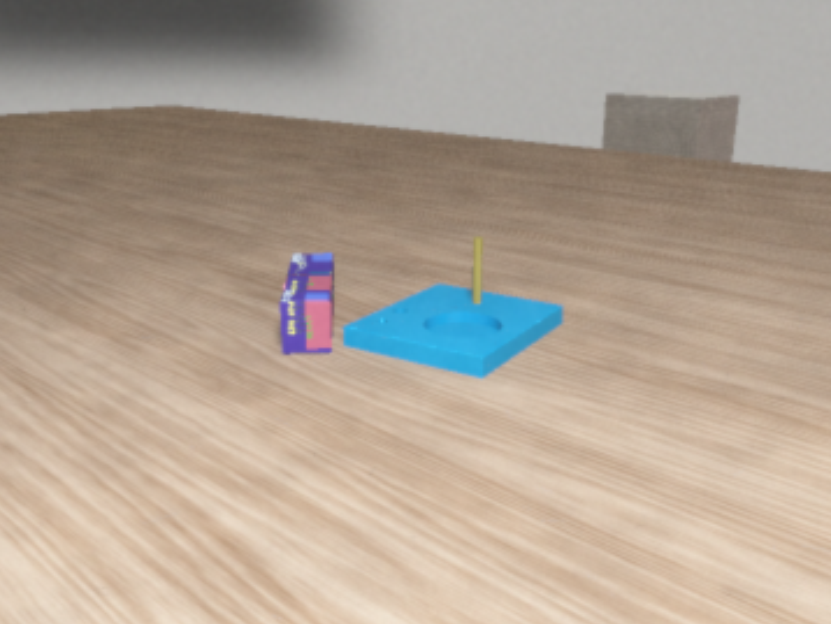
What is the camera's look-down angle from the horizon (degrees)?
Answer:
About 18°
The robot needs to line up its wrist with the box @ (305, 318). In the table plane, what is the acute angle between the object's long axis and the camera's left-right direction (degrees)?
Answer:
About 86°
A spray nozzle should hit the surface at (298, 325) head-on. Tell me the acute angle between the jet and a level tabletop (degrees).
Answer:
About 0°
